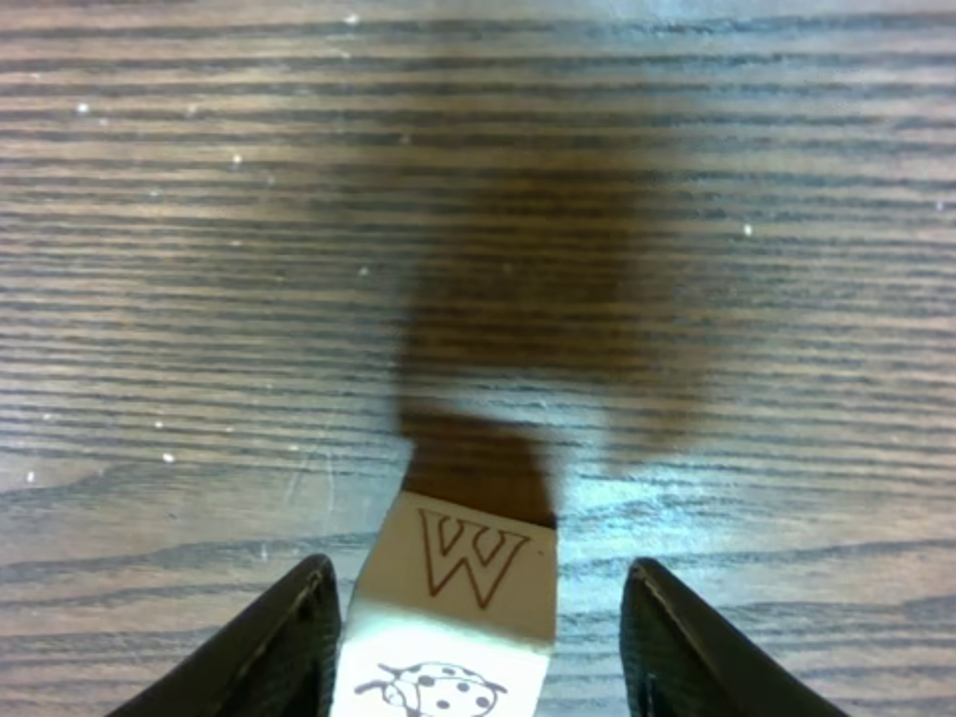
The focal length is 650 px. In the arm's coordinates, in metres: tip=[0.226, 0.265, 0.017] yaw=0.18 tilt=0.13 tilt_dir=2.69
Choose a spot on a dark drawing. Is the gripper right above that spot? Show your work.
Dark drawing: pixel (435, 688)
Going straight down, the gripper lands at: (474, 593)
Error right in the image ≈ -0.004 m
Error up in the image ≈ -0.010 m
Image right, in the arm's axes = (cos(yaw), sin(yaw)) = (cos(0.18), sin(0.18)) = (0.984, 0.179)
Image up, in the arm's axes = (-sin(yaw), cos(yaw)) = (-0.179, 0.984)
Move = error right × image right + error up × image up = -0.004 × (0.984, 0.179) + (-0.010) × (-0.179, 0.984) = (-0.002, -0.011) m
New position = tip + move = (0.226, 0.265) + (-0.002, -0.011) = (0.224, 0.254) m
Length of the move = √((-0.002)² + (-0.011)²) = 0.011 m
Lined up (within 0.02 m)? 0.011 < 0.02, so yes
